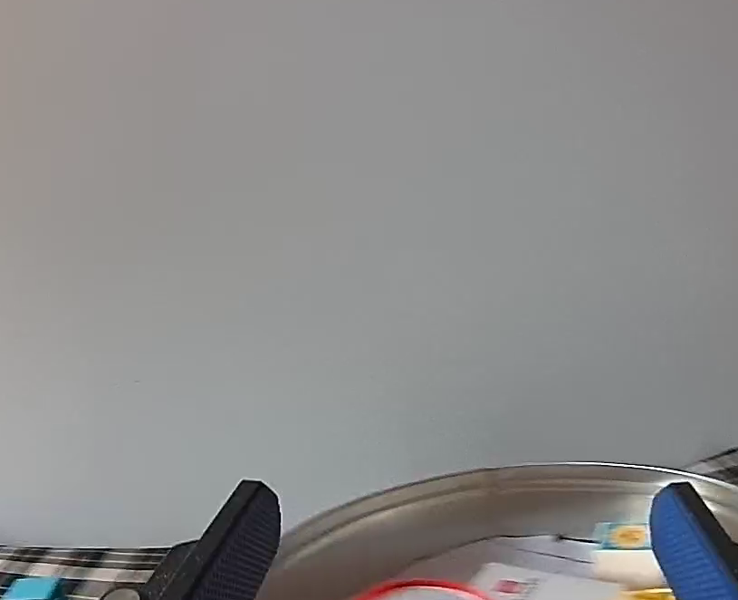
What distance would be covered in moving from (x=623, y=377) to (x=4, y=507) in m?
0.57

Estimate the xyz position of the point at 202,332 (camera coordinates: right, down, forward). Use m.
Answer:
(-0.127, 0.023, 0.410)

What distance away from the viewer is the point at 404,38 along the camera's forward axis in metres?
0.39

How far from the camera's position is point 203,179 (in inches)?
15.90

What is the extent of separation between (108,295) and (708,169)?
50.0 cm

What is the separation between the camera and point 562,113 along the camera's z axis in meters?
0.39

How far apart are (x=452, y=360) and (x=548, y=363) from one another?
0.07m

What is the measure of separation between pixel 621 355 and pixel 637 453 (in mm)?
87

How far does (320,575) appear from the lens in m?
0.28

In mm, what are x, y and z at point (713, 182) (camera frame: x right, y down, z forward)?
(282, -104, 393)

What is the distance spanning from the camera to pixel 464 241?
0.40 meters

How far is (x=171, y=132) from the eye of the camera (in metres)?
0.40

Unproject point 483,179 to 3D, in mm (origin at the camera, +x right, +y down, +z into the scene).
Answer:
(82, -90, 397)

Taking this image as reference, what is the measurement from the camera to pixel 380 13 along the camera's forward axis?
1.270 feet

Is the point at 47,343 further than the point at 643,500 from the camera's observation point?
Yes

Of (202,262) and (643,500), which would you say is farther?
(202,262)

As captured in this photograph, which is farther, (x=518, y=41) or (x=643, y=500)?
(x=518, y=41)

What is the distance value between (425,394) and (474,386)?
38 mm

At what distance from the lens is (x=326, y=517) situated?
0.29 meters

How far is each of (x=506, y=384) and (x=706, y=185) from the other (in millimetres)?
238

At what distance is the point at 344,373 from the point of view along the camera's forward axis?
0.41 meters
